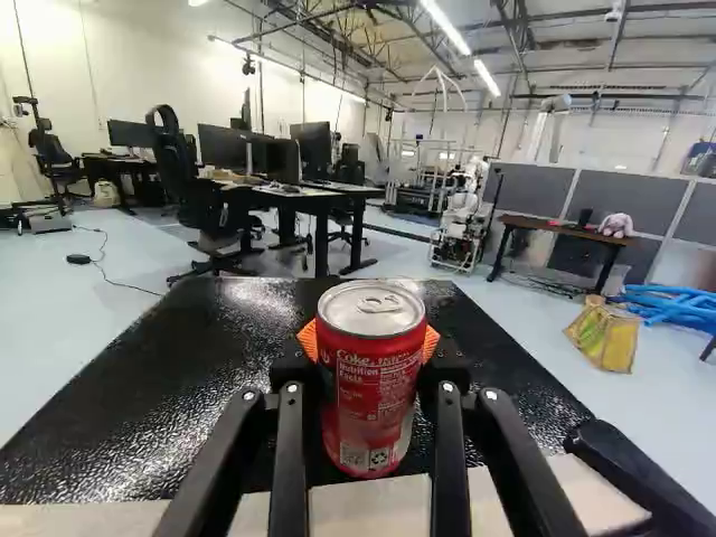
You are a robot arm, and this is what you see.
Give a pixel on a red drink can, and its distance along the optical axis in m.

x=371, y=392, 0.129 meters

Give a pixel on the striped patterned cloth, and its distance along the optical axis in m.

Can't see any striped patterned cloth

